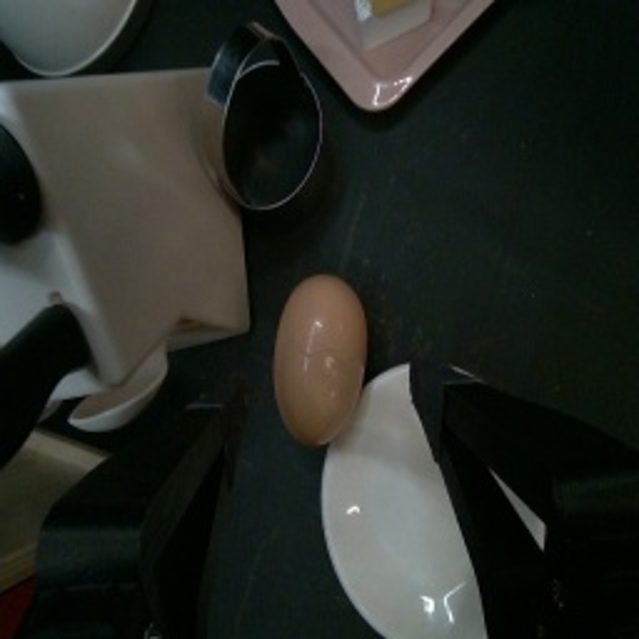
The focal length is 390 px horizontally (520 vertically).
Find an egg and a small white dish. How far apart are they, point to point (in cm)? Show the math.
Egg: pixel (320, 358), depth ~ 18.3 cm
Small white dish: pixel (413, 505), depth ~ 19.5 cm
Gap in the image plane ~ 7.3 cm
Depth gap = 19.5 - 18.3 = 1.2 cm
Straight-line distance = sqrt(gap in the image plane**2 + depth gap**2) = sqrt(7.3**2 + 1.2**2) = 7.4 cm
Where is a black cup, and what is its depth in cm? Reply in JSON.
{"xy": [260, 121], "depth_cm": 24.9}
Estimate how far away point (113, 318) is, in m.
0.128
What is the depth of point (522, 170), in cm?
21.3
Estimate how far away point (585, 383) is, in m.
0.197
